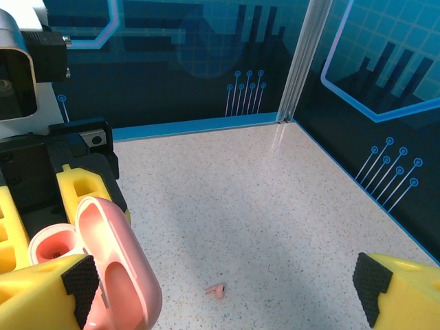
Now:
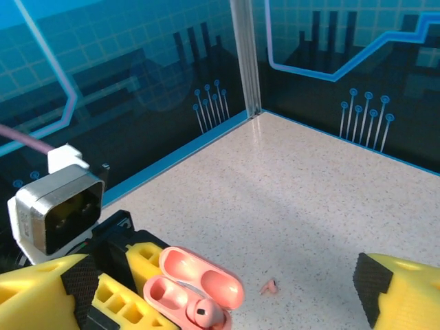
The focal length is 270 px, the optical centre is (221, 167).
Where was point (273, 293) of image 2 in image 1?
[218, 298]
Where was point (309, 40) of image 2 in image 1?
[370, 69]
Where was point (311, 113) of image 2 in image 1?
[338, 144]
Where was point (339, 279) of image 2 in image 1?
[288, 315]
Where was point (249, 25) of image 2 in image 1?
[318, 30]
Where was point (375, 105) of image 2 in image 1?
[404, 163]
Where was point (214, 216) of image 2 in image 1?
[197, 198]
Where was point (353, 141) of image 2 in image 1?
[365, 188]
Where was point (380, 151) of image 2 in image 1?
[388, 211]
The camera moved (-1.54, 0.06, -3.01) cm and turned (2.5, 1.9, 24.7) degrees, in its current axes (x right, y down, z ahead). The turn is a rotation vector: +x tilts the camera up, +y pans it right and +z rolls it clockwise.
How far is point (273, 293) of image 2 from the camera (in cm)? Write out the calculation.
Match in image 1: (218, 298)
Lens distortion: small
With the camera's turn undone = (218, 298) rotated by (-2.5, -1.9, -24.7) degrees = (268, 303)
Parallax in y = 303 - 293 = 10 px
Pixels from centre = 303 - 167 = 136 px
Depth = (focal length * move down - pixels from centre * move ahead) / parallax = (270 * 0.06 - 136 * (-3.01)) / 10 = (16.2 - (-409.36)) / 10 = 425.56 / 10 = 42.6 cm
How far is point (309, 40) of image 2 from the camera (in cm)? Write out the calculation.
Match in image 1: (370, 69)
Lens distortion: small
With the camera's turn undone = (370, 69) rotated by (-2.5, -1.9, -24.7) degrees = (306, 34)
Parallax in y = 34 - 40 = -6 px, too small to triangulate
Depth: about 66.1 cm
